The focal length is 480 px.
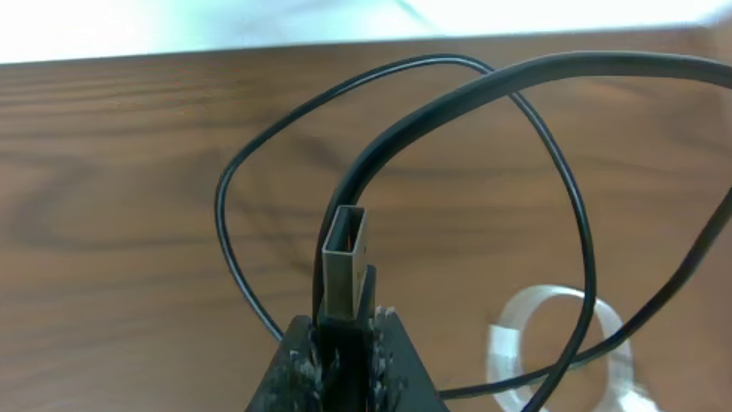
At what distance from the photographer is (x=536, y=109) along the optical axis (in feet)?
1.246

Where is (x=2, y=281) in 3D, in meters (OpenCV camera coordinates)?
(-0.189, 0.040, 0.238)

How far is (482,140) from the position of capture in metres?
0.358

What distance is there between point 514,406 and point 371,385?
0.276m

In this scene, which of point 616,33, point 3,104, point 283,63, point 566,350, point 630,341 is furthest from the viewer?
point 616,33

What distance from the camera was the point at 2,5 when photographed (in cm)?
21.1

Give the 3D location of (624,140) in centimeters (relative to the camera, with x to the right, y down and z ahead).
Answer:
(21.0, -5.4, 40.5)

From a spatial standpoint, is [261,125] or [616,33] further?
[616,33]

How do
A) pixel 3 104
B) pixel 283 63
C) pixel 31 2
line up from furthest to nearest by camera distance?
pixel 283 63 → pixel 3 104 → pixel 31 2

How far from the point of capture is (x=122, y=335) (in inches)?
9.97

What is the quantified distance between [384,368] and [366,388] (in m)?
0.015

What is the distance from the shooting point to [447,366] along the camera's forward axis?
0.314 m

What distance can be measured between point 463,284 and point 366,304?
0.249m

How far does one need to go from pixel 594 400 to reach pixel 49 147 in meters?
0.384

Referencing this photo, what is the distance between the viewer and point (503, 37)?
386 millimetres

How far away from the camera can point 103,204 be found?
0.858 feet

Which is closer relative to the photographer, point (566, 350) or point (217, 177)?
point (217, 177)

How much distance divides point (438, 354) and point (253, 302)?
122 mm

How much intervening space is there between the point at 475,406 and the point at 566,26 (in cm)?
30.8

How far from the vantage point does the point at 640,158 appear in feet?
1.338

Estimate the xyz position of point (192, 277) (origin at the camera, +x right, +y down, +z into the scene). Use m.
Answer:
(-0.099, 0.041, 0.271)

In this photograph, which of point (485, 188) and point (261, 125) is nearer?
point (261, 125)

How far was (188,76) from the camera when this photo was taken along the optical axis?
29.2 cm
